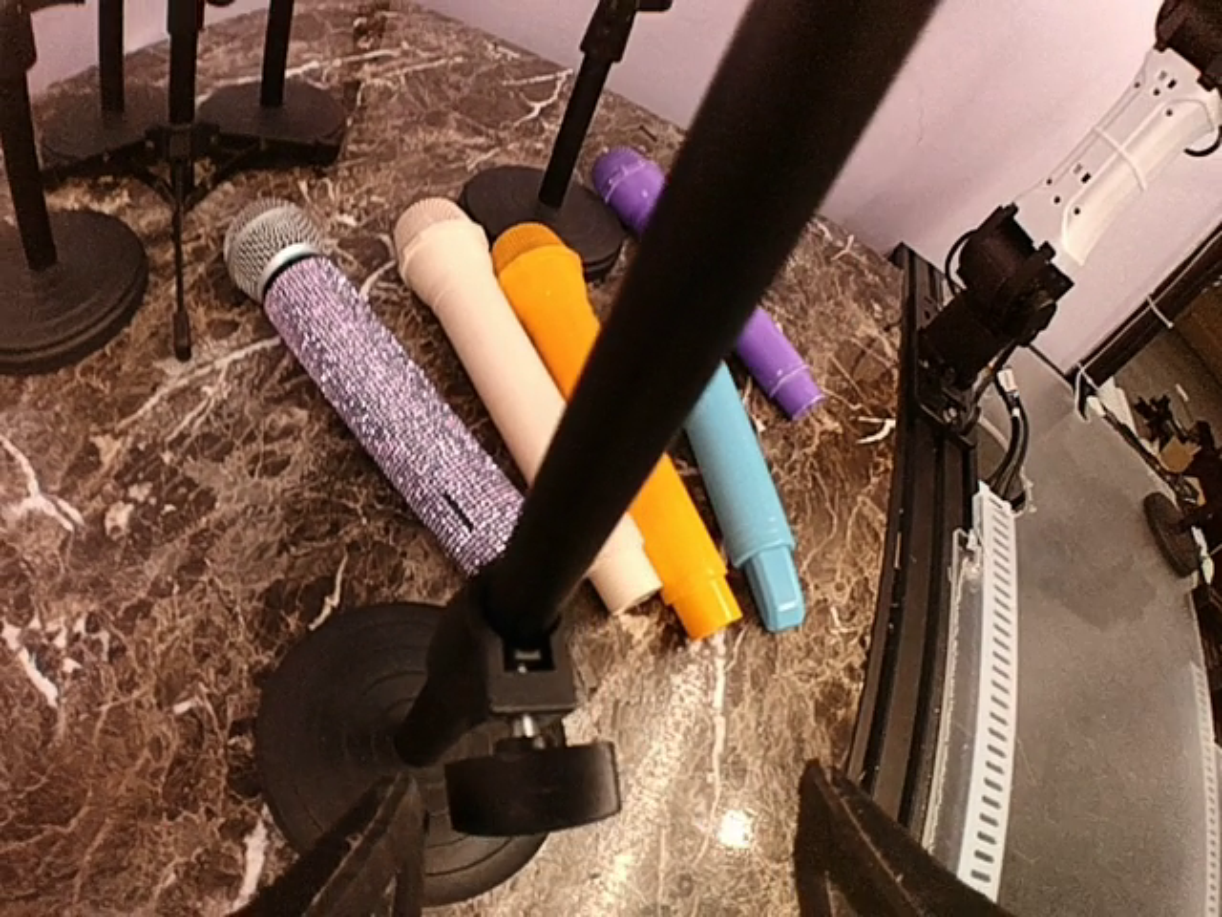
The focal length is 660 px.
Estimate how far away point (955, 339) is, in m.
0.479
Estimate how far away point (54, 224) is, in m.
0.252
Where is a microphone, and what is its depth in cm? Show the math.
Position in the image: (384, 396)
Endpoints: (336, 409), (405, 355)
Size in the image = sqrt((405 - 336)**2 + (409 - 355)**2) = 88 px
Physical size ~ 3.7 cm
Depth = focal length * physical size / size in the image = 660 * 3.7 / 88 = 27.8 cm
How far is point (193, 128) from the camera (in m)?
0.262
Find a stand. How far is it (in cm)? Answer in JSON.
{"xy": [506, 195], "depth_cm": 39.2}
